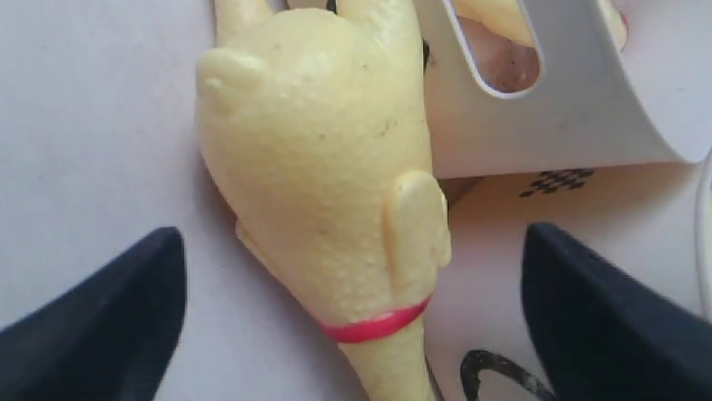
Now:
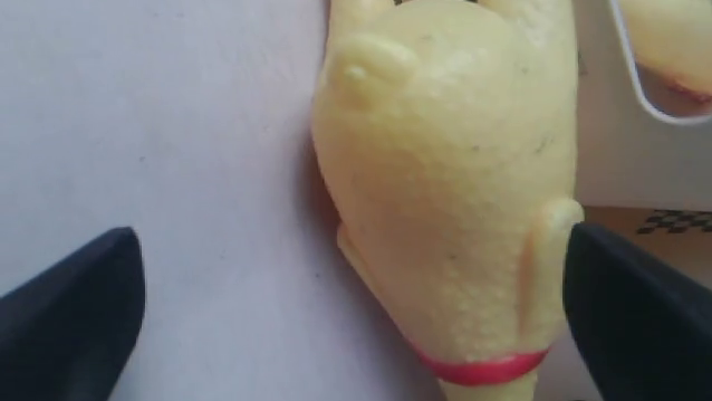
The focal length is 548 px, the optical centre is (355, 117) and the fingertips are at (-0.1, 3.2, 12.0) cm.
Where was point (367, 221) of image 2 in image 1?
[249, 210]
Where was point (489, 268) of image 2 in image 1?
[356, 238]
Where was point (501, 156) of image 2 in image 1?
[347, 141]
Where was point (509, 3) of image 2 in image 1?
[358, 10]
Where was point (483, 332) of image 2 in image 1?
[362, 294]
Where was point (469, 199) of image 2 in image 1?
[325, 180]
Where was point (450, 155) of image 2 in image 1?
[302, 145]
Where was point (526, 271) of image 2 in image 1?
[387, 237]
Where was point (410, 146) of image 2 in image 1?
[268, 140]
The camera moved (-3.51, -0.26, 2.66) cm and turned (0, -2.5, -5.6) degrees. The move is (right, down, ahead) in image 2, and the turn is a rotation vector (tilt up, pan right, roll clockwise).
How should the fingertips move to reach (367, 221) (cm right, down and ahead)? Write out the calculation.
Match in image 1: (249, 210)
Lens distortion: small
Without the rotation = (249, 210) rotated by (0, 2.5, 5.6) degrees = (265, 200)
Parallax in x = 265 - 367 = -102 px
Pixels from centre = 265 - 355 = -90 px
Depth = (focal length * move right - pixels from centre * move ahead) / parallax = (548 * (-3.51) - (-90) * 2.66) / (-102) = (-1923.48 - (-239.4)) / (-102) = -1684.08 / (-102) = 16.5 cm
Right of the camera = (x - centre x) * depth / focal length = (367 - 355) * 16.5 / 548 = 0.4 cm
Down from the camera = (y - centre y) * depth / focal length = (221 - 117) * 16.5 / 548 = 3.1 cm
Offset = (right, down, depth) - fingertips = (0.4, 3.1, 16.5) - (-0.1, 3.2, 12.0) = (0.5, -0.1, 4.5) cm
Between the fingers? no
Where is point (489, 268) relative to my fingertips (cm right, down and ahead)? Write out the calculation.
Match in image 1: (356, 238)
Lens distortion: small
Without the rotation = (356, 238) rotated by (0, 2.5, 5.6) degrees = (368, 239)
Parallax in x = 368 - 489 = -121 px
Pixels from centre = 368 - 355 = 13 px
Depth = (focal length * move right - pixels from centre * move ahead) / parallax = (548 * (-3.51) - 13 * 2.66) / (-121) = (-1923.48 - 34.58) / (-121) = -1958.06 / (-121) = 16.2 cm
Right of the camera = (x - centre x) * depth / focal length = (489 - 355) * 16.2 / 548 = 4.0 cm
Down from the camera = (y - centre y) * depth / focal length = (268 - 117) * 16.2 / 548 = 4.5 cm
Offset = (right, down, depth) - fingertips = (4.0, 4.5, 16.2) - (-0.1, 3.2, 12.0) = (4.1, 1.3, 4.2) cm
Between the fingers? no
